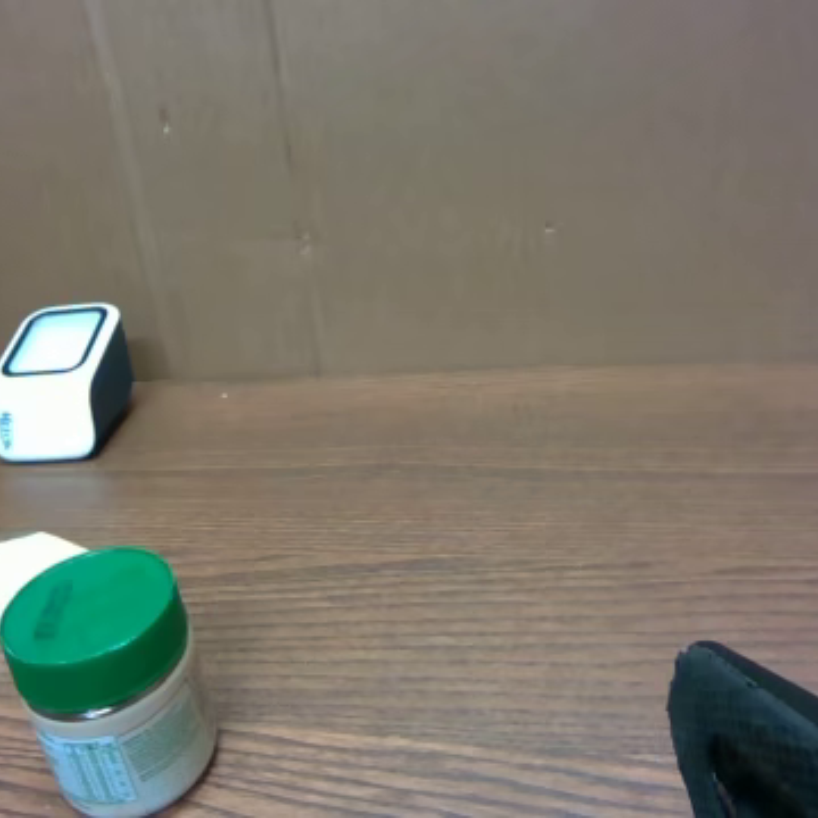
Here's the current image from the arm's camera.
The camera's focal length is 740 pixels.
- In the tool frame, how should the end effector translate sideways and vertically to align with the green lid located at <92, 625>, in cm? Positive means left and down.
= 8.3, 11.0
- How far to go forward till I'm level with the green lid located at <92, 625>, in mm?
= 134
